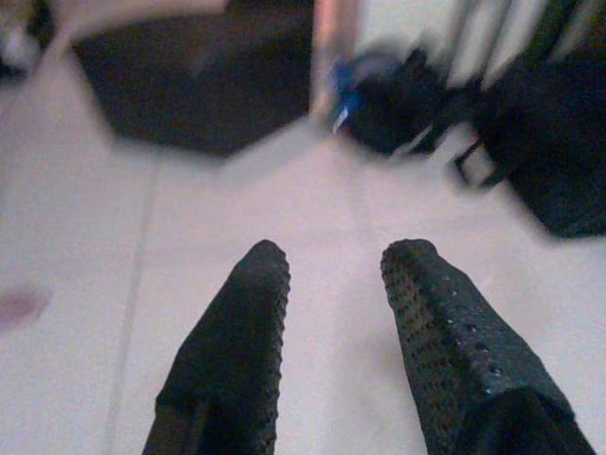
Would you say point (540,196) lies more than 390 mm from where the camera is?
yes
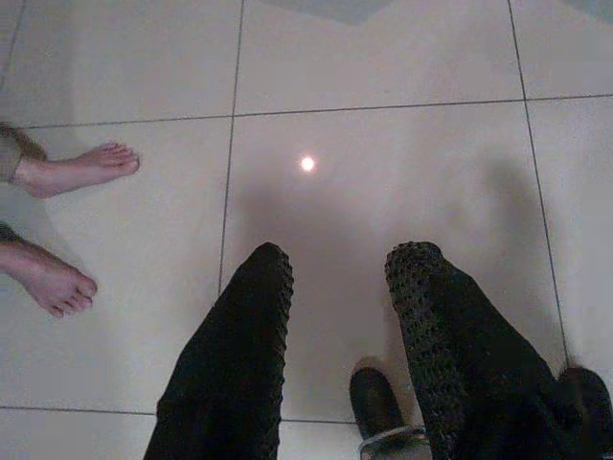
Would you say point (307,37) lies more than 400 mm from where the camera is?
yes
